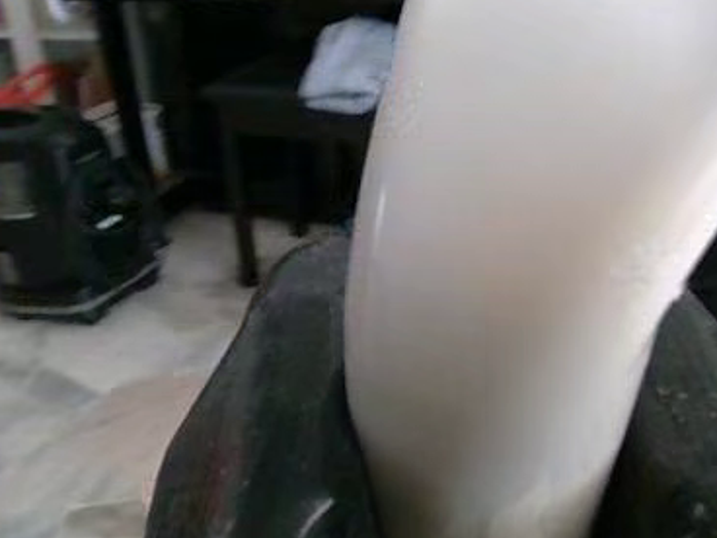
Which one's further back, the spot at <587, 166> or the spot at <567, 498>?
I think the spot at <587, 166>.
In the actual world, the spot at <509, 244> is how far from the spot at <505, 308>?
I'd say 0.010 meters.
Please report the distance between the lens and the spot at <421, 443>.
Close to 0.063 meters.
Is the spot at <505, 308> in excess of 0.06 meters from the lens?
Yep.
